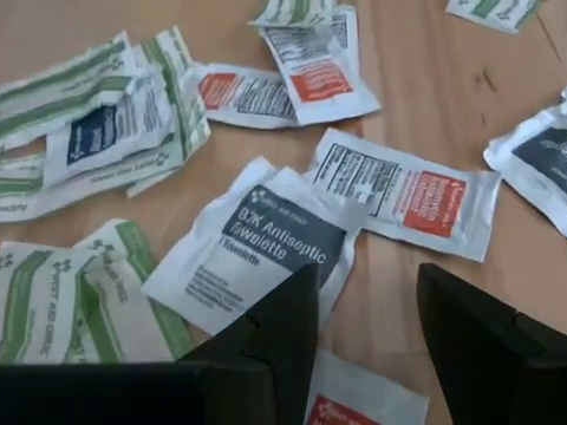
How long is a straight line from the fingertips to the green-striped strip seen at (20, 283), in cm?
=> 10.8 cm.
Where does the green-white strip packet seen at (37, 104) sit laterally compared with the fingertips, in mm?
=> Something like 132 mm left.
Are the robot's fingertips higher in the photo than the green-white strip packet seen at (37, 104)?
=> No.
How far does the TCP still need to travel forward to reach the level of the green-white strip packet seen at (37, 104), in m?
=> It's 0.062 m.
